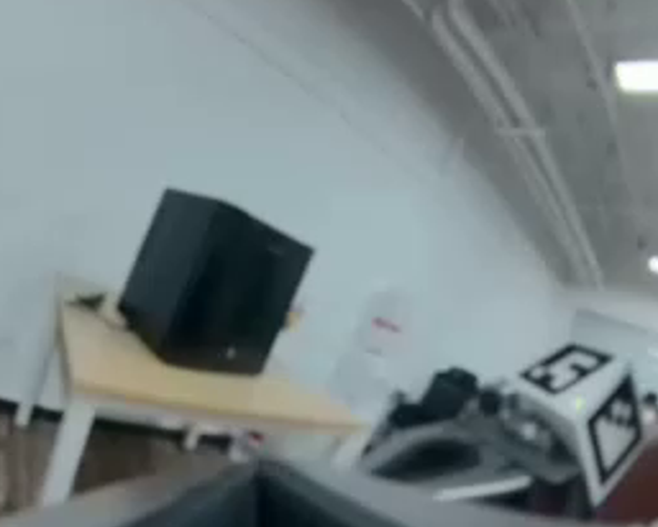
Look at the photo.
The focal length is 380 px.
depth of the surface at 216,251	3.6 ft.
the surface at 405,195 depth	10.8 ft.
est. distance the surface at 39,185 to the surface at 321,39	6.1 ft.
the surface at 508,346 rearward offset from the surface at 318,6	9.8 ft.
measured depth of the surface at 321,39	7.4 ft.
estimated depth of the surface at 39,185	4.2 ft.
